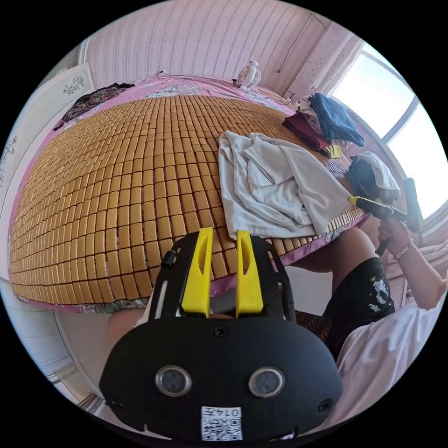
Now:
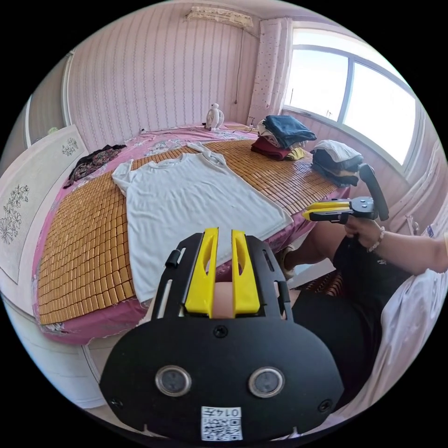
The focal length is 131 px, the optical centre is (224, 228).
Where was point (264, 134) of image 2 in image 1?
[306, 112]
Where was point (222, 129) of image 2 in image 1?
[254, 91]
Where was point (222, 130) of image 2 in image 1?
[254, 92]
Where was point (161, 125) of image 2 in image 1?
[184, 70]
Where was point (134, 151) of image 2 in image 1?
[137, 91]
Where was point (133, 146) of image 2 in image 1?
[141, 86]
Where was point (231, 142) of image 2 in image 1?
[260, 106]
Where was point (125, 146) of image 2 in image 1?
[133, 86]
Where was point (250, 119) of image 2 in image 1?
[289, 93]
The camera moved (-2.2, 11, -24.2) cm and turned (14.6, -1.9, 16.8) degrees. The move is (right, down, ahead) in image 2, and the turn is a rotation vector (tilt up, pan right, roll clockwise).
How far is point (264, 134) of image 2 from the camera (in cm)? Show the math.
Same point in image 1: (306, 112)
Lens distortion: too large to triangulate
Estimated depth ≈ 101.8 cm
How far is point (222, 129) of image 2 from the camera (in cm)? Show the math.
Same point in image 1: (254, 91)
Lens distortion: too large to triangulate
Estimated depth ≈ 169.4 cm
